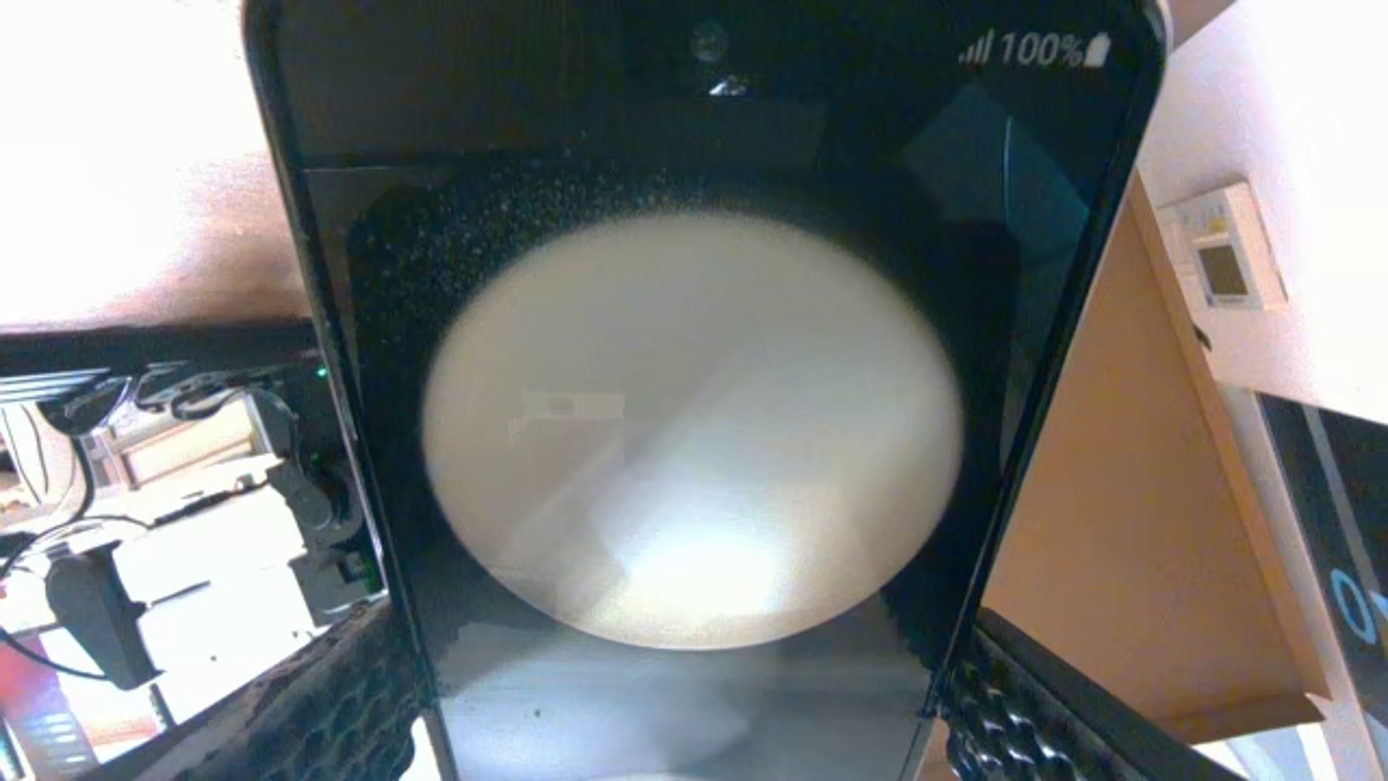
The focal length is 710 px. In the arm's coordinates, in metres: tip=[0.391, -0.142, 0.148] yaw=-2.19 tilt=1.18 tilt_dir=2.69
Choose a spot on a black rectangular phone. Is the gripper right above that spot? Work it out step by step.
Black rectangular phone: at (695, 437)
Where the gripper would land: (687, 640)
Error right in the picture ≈ 0.012 m
Error up in the picture ≈ 0.023 m
Picture right, in the arm's axes = (cos(yaw), sin(yaw)) = (cos(-2.19), sin(-2.19)) = (-0.580, -0.814)
Picture up, in the arm's axes = (-sin(yaw), cos(yaw)) = (0.814, -0.580)
Move = error right · picture right + error up · picture up = 0.012 · (-0.580, -0.814) + 0.023 · (0.814, -0.580) = (0.012, -0.023) m
New position = tip + move = (0.391, -0.142) + (0.012, -0.023) = (0.403, -0.165) m
Length of the move = √(0.012² + (-0.023)²) = 0.026 m
Lined up (within 0.02 m)? 0.026 ≥ 0.02, so no
